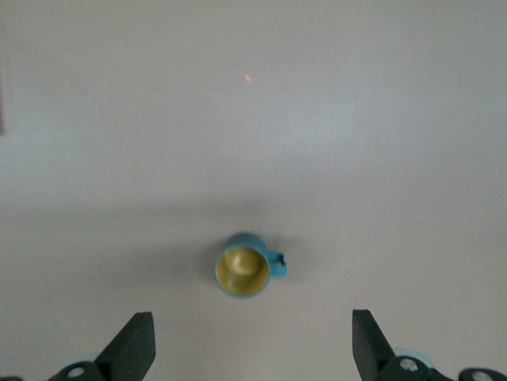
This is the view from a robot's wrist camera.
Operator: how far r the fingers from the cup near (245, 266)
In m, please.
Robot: 0.415 m.
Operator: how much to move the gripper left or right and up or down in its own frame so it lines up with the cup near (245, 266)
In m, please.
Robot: 0.037 m left, 0.109 m down.
